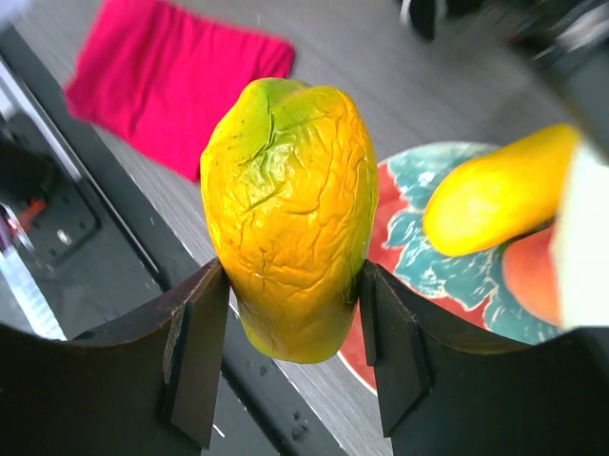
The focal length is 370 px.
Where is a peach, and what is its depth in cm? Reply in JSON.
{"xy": [533, 275], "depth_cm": 23.0}
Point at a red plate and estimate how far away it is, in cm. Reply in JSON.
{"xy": [433, 271], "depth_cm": 29.8}
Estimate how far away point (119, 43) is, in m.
0.381
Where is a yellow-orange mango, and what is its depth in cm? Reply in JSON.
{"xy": [290, 218], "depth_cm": 10.9}
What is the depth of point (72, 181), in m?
0.397
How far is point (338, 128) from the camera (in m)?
0.110
